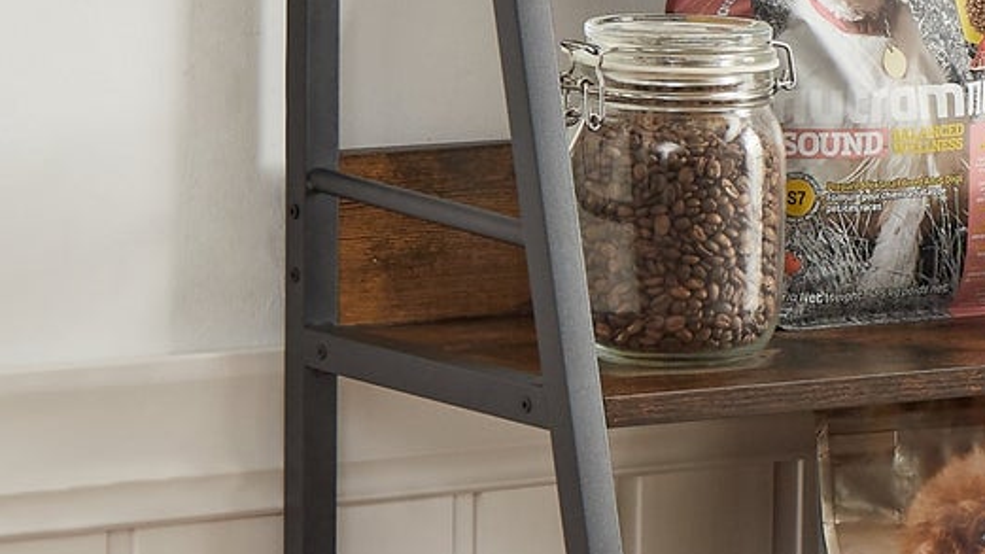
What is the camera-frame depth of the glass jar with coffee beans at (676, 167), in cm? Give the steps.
Edges: (676, 14), (676, 364)
Actual span across the line of sight ≈ 18.1 cm
Apparent span = 364 - 14 = 350 px
Focal length ≈ 7370 px
Distance = focal length · actual span / apparent span = 7370 · 18.1 / 350 = 381.1 cm
